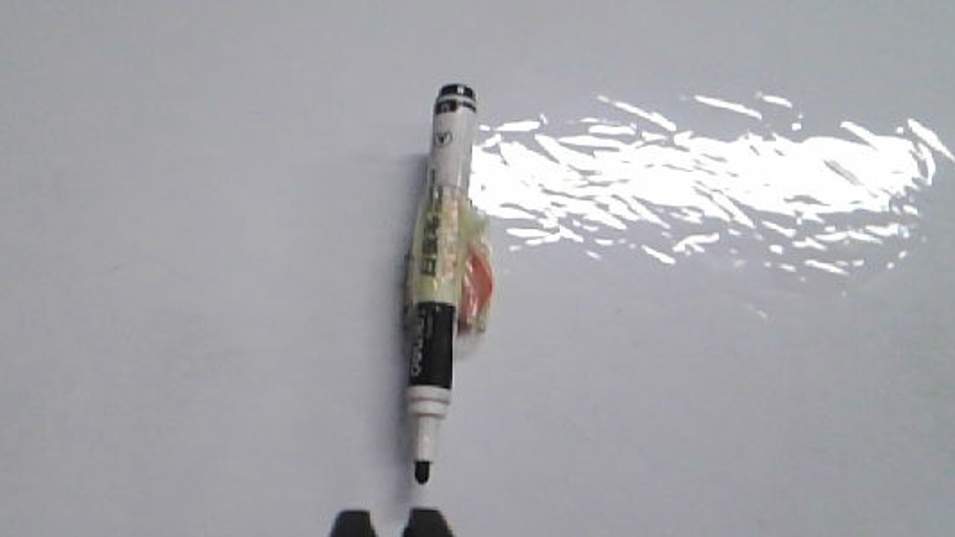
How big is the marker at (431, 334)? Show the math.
Real size ≈ 13.6 cm
Opposite edges: (418, 482), (453, 84)
Size in the image = √((453 - 418)² + (482 - 84)²) = 400 px
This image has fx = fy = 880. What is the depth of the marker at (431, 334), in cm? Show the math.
Depth = focal length × real size / size in the image = 880 × 13.6 / 400 = 29.9 cm
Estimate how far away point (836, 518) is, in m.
0.288
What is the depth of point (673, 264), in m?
0.318
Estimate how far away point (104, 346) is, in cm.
30.4
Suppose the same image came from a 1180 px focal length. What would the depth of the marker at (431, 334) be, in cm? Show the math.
Depth = focal length × real size / size in the image = 1180 × 13.6 / 400 = 40.1 cm
